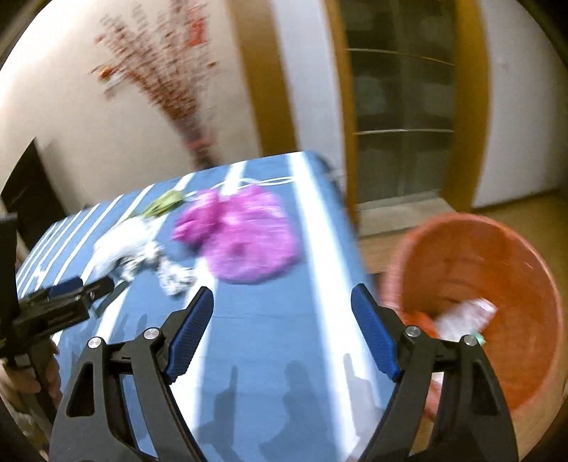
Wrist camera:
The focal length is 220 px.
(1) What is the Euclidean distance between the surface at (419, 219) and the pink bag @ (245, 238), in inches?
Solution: 56.9
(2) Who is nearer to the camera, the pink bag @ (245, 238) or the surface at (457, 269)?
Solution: pink bag @ (245, 238)
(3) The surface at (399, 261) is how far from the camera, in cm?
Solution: 20.9
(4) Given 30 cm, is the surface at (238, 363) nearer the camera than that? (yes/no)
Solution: yes
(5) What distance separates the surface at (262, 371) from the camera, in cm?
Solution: 14.2
